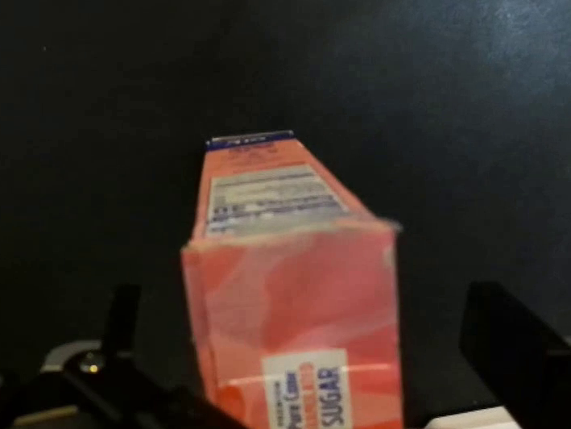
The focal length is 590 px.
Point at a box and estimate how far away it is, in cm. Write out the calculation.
Position in the image: (288, 252)
Endpoints: (186, 288), (395, 281)
Size in the image = √((395 - 186)² + (288 - 281)²) = 209 px
Physical size ≈ 4.0 cm
Depth = focal length × physical size / size in the image = 590 × 4.0 / 209 = 11.3 cm
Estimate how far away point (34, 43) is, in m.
0.261
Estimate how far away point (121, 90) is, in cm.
26.5
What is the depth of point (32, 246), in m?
0.288
